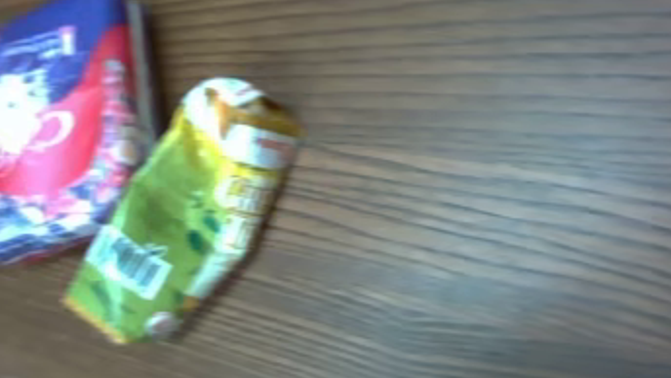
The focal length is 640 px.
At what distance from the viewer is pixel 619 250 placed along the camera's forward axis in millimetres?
279

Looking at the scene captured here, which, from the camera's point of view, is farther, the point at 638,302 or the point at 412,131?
the point at 412,131

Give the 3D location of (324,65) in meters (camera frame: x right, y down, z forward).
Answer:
(-0.006, -0.064, 0.328)

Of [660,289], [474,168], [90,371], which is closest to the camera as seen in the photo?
[660,289]

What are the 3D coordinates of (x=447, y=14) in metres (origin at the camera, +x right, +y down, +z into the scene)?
(0.053, -0.085, 0.313)

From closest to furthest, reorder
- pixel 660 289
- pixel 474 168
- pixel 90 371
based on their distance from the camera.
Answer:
pixel 660 289 → pixel 474 168 → pixel 90 371

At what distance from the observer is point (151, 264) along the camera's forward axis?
0.950 ft

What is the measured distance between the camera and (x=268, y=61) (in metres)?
0.34

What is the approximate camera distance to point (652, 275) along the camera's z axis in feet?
0.90

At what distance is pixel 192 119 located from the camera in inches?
11.74

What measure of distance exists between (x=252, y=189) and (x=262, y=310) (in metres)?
0.07

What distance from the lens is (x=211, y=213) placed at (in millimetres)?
299

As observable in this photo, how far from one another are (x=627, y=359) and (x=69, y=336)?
28.3cm

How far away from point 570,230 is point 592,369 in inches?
2.30

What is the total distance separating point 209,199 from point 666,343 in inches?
8.04

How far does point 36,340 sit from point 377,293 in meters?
0.20

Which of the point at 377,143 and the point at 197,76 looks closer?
the point at 377,143

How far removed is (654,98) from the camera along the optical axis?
0.28 m

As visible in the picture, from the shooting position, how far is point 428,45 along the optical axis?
12.36 inches

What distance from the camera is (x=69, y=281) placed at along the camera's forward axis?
13.94 inches

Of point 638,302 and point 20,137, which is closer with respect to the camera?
point 638,302

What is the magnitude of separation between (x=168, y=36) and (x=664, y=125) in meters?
0.25

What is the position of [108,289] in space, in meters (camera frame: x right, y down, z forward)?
(-0.105, 0.046, 0.282)
